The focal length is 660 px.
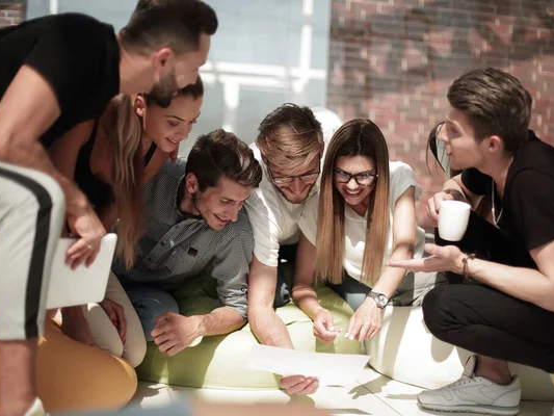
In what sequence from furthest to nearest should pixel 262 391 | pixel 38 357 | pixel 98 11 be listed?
1. pixel 98 11
2. pixel 262 391
3. pixel 38 357

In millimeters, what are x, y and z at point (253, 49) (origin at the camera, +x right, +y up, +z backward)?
(-201, 1333, -5594)

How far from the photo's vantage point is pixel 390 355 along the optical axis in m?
2.28

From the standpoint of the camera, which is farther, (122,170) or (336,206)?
(336,206)

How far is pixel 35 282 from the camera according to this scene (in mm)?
1243

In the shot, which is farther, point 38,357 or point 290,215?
point 290,215

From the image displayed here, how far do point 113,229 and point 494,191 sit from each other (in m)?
1.19

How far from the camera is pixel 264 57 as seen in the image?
5612 mm

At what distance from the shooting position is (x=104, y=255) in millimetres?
1474

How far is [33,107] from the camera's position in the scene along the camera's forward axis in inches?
50.2

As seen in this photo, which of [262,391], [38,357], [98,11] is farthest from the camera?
[98,11]

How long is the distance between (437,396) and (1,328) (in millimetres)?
1241

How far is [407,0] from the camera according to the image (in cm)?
595

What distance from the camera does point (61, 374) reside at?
1.76 metres

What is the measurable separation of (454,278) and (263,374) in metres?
0.69

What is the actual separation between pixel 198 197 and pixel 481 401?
106 cm

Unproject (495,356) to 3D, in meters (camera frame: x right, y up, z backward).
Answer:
(0.61, -0.41, -1.84)

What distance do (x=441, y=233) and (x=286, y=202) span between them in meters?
0.62

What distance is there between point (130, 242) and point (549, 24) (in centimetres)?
553

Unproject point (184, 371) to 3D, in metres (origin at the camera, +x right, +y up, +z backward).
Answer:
(-0.30, -0.53, -2.14)

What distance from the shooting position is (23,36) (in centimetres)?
138

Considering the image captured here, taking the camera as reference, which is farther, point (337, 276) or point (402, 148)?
point (402, 148)

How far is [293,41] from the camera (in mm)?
5674
